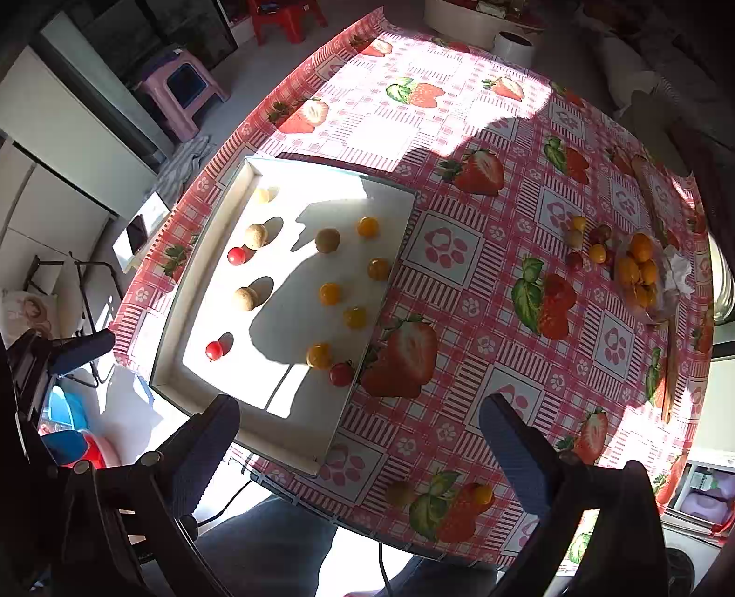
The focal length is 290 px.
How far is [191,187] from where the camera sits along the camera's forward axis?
267 mm

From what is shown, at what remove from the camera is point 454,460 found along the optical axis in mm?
239

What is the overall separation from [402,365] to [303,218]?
7.37 inches

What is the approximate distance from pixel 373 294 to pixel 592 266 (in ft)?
0.92

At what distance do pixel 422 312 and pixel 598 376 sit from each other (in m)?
0.23

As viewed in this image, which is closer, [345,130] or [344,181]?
[344,181]

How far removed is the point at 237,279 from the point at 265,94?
4.485ft

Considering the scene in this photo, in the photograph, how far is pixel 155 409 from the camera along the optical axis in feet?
0.85

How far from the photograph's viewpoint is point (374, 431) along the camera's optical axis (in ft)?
0.82

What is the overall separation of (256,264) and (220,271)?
4.7cm

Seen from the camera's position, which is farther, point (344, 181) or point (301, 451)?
point (344, 181)

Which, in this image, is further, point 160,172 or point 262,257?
point 160,172

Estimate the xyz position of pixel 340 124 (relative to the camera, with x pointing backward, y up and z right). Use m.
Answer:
(-0.341, 0.240, -0.035)

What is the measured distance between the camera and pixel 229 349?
0.27 m

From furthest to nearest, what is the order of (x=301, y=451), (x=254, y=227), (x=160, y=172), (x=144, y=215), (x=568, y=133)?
(x=160, y=172), (x=144, y=215), (x=568, y=133), (x=254, y=227), (x=301, y=451)

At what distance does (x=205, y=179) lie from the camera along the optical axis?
283mm

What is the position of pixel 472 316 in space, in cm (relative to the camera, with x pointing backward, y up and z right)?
(-27.2, -1.7, 10.5)

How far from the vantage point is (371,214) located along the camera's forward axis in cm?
29.9

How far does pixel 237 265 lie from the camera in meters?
0.29

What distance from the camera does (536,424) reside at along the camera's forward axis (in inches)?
9.48

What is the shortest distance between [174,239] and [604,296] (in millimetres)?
527

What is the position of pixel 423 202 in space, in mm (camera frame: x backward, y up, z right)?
(-305, 108, 63)

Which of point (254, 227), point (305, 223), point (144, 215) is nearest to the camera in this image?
point (254, 227)
